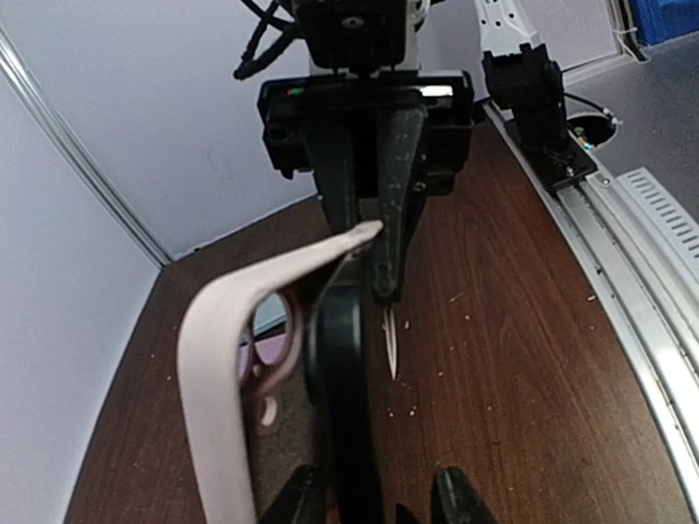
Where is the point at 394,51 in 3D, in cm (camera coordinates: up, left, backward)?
(7.7, -1.6, -15.2)

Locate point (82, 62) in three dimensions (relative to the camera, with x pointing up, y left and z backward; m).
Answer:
(0.364, 0.500, -0.679)

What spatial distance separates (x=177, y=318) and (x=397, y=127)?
62.1 cm

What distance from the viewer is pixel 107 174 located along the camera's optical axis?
832 millimetres

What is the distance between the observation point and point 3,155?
2.052ft

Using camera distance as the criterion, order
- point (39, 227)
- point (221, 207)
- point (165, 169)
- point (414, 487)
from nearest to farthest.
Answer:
point (414, 487) → point (39, 227) → point (165, 169) → point (221, 207)

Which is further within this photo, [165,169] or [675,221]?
[165,169]

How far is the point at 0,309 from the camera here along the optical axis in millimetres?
547

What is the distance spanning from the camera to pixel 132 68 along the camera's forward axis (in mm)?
693

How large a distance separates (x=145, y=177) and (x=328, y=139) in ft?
2.54

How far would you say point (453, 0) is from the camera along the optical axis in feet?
1.98

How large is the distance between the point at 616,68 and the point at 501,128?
0.24m

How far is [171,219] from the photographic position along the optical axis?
0.90 m

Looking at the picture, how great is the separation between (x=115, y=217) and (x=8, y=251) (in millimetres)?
286

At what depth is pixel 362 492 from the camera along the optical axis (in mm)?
72

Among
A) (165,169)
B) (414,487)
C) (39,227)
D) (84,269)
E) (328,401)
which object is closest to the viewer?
(328,401)

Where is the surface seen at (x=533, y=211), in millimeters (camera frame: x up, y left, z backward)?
(57, -208, -478)

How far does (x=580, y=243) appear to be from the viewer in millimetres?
409

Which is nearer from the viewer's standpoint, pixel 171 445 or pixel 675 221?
pixel 675 221

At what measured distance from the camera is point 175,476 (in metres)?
0.45

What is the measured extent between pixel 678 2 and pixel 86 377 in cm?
120.8

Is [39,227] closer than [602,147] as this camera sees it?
No

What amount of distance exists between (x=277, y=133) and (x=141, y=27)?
25.57 inches
